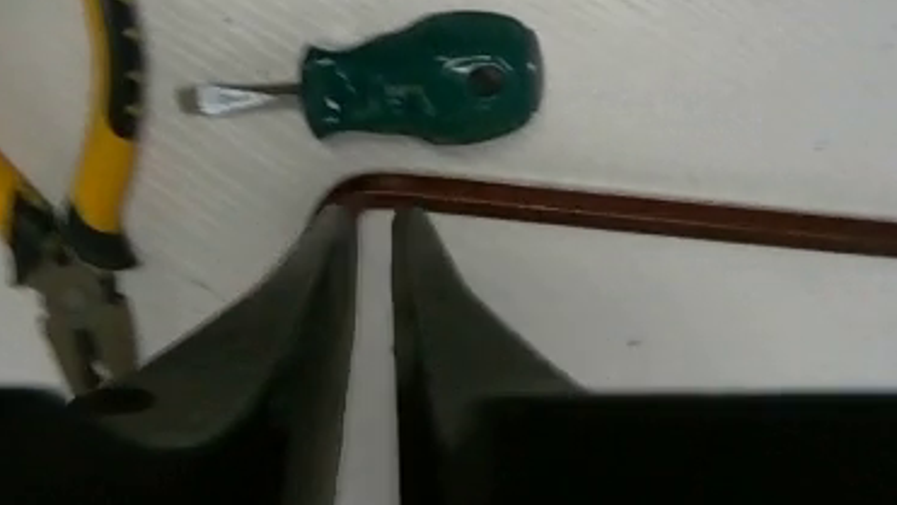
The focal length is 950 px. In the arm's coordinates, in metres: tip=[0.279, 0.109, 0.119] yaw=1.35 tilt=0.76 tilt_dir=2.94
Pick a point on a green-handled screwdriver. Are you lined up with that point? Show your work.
Green-handled screwdriver: pixel (424, 80)
Spot straight below the gripper: (396, 140)
Offset right in the picture ≈ 0.007 m
Offset up in the picture ≈ 0.016 m
Picture right, in the arm's axes = (cos(yaw), sin(yaw)) = (cos(1.35), sin(1.35)) = (0.219, 0.976)
Picture up, in the arm's axes = (-sin(yaw), cos(yaw)) = (-0.976, 0.219)
Move = offset right × picture right + offset up × picture up = 0.007 × (0.219, 0.976) + 0.016 × (-0.976, 0.219) = (-0.014, 0.010) m
Target = tip + move = (0.279, 0.109) + (-0.014, 0.010) = (0.265, 0.119) m
Length of the move = √((-0.014)² + 0.010²) = 0.017 m
Lined up (within 0.02 m)? 0.017 < 0.02, so yes
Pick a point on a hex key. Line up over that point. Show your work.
Hex key: pixel (656, 216)
Spot straight below the gripper: (396, 140)
Offset right in the picture ≈ 0.071 m
Offset up in the picture ≈ -0.022 m
Picture right, in the arm's axes = (cos(yaw), sin(yaw)) = (cos(1.35), sin(1.35)) = (0.219, 0.976)
Picture up, in the arm's axes = (-sin(yaw), cos(yaw)) = (-0.976, 0.219)
Move = offset right × picture right + offset up × picture up = 0.071 × (0.219, 0.976) + (-0.022) × (-0.976, 0.219) = (0.037, 0.064) m
Target = tip + move = (0.279, 0.109) + (0.037, 0.064) = (0.316, 0.173) m
Length of the move = √(0.037² + 0.064²) = 0.074 m
Lined up before moving (within 0.02 m)? 0.074 ≥ 0.02, so no
